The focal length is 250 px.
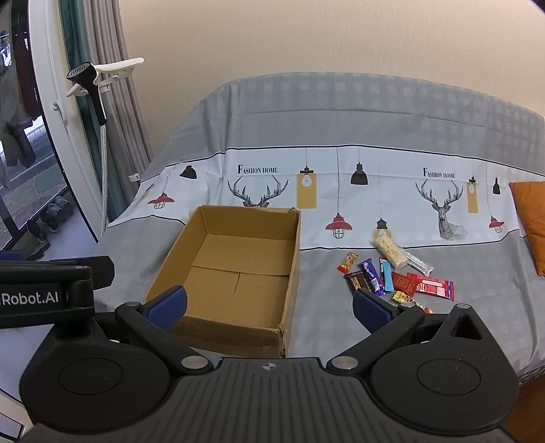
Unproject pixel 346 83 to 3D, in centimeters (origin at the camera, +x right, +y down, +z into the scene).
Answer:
(25.2, -49.3, 73.5)

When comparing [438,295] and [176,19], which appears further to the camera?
[176,19]

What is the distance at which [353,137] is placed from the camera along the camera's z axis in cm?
75.6

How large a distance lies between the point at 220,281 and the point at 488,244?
870 mm

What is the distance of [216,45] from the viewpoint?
0.821 m

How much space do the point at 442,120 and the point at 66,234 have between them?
2.771 metres

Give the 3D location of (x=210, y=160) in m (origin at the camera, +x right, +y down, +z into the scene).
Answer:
(-0.211, -0.238, 0.841)

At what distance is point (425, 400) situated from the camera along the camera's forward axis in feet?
0.125

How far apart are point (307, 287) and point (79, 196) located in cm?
118.5

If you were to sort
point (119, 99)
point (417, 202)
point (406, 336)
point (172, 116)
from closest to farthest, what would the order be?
point (406, 336), point (417, 202), point (119, 99), point (172, 116)

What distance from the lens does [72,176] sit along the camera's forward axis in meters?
0.960

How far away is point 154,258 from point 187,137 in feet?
1.677

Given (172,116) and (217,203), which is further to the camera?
(172,116)

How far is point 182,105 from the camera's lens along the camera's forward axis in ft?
3.320

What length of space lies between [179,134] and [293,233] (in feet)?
1.855

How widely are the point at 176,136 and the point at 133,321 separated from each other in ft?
3.032

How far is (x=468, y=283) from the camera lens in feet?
1.787

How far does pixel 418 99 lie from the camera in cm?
69.2

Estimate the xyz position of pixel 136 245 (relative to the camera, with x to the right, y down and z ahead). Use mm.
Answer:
(-322, 39, 547)

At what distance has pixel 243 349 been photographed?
47.5 centimetres

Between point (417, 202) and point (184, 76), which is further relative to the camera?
point (184, 76)

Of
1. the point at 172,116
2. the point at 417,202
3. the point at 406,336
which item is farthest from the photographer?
the point at 172,116

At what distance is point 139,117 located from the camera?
105.6 centimetres
